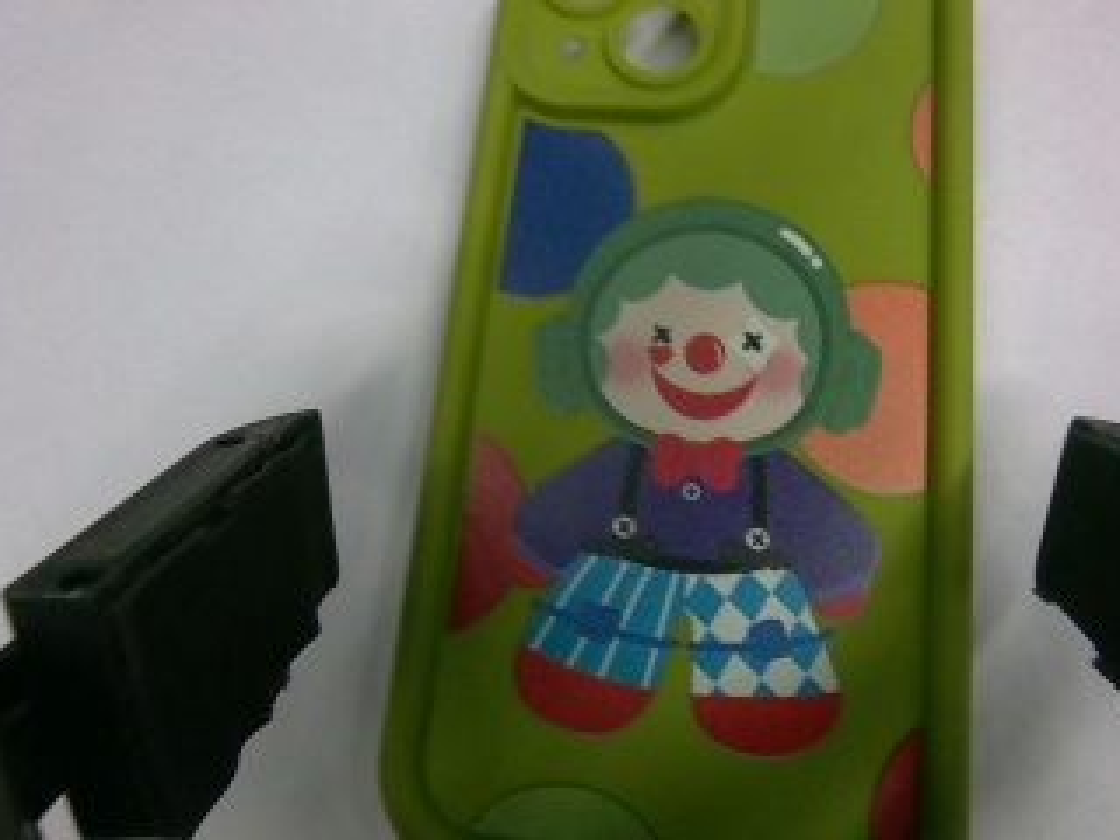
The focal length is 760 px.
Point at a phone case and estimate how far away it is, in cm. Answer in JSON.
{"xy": [684, 673], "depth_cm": 10.0}
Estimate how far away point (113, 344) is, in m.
0.132
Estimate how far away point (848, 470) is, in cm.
10.4
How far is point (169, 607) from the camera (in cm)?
6.4
